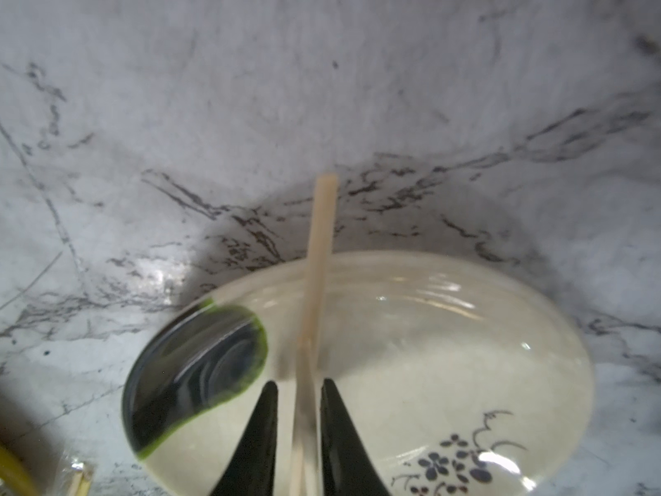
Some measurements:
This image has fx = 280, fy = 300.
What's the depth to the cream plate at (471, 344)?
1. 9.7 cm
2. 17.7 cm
1.

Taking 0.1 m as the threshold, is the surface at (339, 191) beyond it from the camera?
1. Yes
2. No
2.

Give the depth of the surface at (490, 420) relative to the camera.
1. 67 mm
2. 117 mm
2.

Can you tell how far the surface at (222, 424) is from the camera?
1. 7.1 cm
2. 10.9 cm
2.

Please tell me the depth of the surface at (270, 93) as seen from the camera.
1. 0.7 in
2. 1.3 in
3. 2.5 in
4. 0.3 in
3.

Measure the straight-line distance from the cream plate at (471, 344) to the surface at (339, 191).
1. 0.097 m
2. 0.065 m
2.

